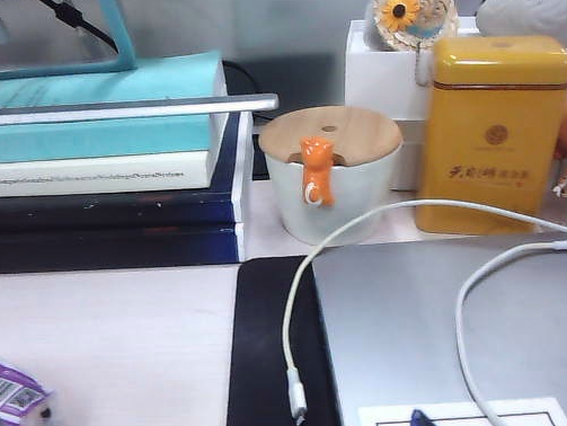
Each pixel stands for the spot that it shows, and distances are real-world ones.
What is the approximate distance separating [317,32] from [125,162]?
0.301 m

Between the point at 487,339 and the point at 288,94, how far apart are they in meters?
0.407

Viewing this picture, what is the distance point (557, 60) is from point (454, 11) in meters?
0.105

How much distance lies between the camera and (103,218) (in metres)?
0.368

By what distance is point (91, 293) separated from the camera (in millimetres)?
353

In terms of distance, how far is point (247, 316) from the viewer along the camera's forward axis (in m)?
0.323

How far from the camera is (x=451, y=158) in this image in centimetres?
37.1

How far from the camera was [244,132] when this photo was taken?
460mm

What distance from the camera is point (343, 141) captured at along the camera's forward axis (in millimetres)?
363

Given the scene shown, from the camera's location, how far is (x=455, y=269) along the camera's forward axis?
1.058 ft

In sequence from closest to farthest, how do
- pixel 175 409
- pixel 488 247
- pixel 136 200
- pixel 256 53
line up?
pixel 175 409, pixel 488 247, pixel 136 200, pixel 256 53

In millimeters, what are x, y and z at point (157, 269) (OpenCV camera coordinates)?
(-93, 42, 374)

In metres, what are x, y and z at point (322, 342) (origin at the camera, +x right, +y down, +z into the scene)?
(0.022, 0.071, 0.283)

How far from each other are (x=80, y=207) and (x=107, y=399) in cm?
14.9

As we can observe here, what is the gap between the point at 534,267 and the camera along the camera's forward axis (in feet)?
1.050

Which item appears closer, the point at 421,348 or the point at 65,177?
the point at 421,348

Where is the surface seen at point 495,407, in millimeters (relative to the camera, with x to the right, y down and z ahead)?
(96, 88, 237)

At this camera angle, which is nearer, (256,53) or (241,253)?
(241,253)

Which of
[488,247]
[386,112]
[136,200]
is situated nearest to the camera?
[488,247]

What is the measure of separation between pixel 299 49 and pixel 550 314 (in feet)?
1.321

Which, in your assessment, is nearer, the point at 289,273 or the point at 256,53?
the point at 289,273

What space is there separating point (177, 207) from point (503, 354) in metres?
0.227

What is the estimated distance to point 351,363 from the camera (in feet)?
0.857
